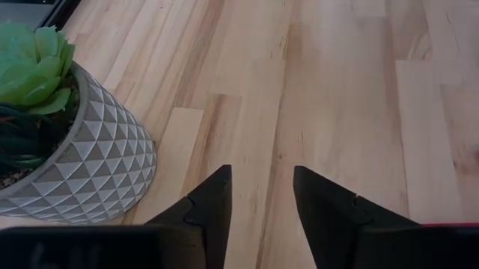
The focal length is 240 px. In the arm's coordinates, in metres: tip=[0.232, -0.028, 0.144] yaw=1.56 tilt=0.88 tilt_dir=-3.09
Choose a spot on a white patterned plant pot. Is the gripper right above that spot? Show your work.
White patterned plant pot: at (90, 182)
Spot straight below the gripper: (262, 232)
Error right in the picture ~ -0.137 m
Error up in the picture ~ 0.027 m
Picture right, in the arm's axes = (cos(yaw), sin(yaw)) = (cos(1.56), sin(1.56)) = (0.011, 1.000)
Picture up, in the arm's axes = (-sin(yaw), cos(yaw)) = (-1.000, 0.011)
Move = error right * picture right + error up * picture up = -0.137 * (0.011, 1.000) + 0.027 * (-1.000, 0.011) = (-0.029, -0.137) m
New position = tip + move = (0.232, -0.028) + (-0.029, -0.137) = (0.203, -0.165) m
Length of the move = sqrt((-0.029)**2 + (-0.137)**2) = 0.140 m
Lined up (within 0.02 m)? 0.140 >= 0.02, so no
